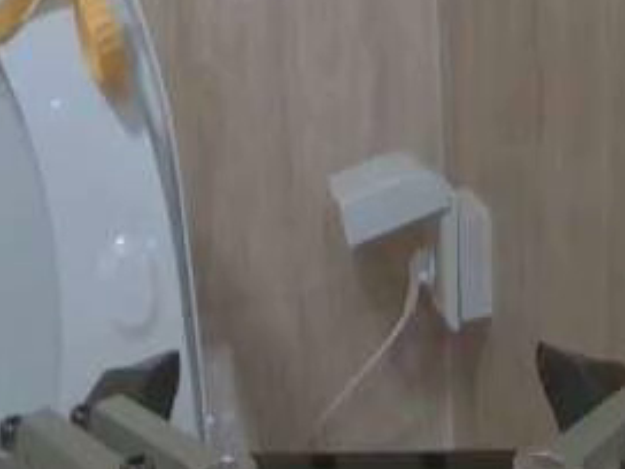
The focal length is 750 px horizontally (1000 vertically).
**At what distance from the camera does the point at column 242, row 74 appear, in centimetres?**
81.8 centimeters

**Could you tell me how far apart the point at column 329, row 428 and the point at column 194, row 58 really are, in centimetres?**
34.4 centimeters

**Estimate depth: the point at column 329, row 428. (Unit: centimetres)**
85.5 centimeters

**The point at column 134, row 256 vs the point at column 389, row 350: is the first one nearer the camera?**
yep

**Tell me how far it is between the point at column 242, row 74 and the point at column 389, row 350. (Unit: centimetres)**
28.3 centimeters

